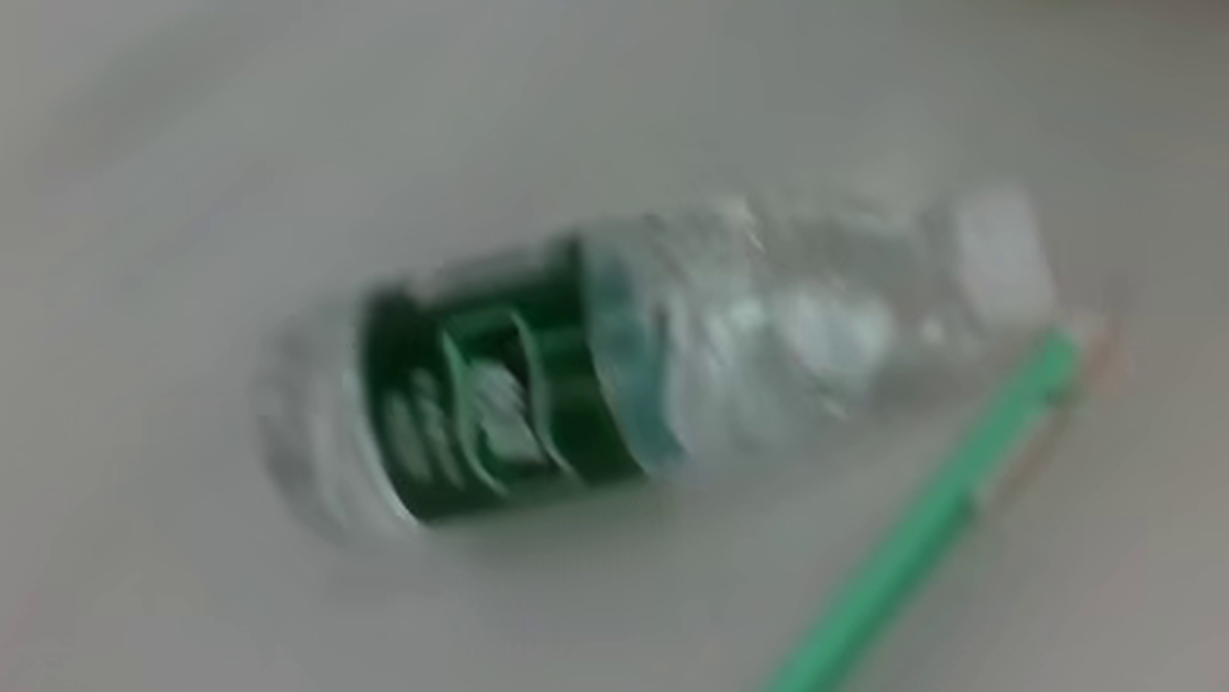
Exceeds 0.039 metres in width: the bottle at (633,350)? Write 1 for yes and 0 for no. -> 1
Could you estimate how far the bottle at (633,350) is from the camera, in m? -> 0.405 metres
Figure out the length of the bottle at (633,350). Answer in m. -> 0.183 metres
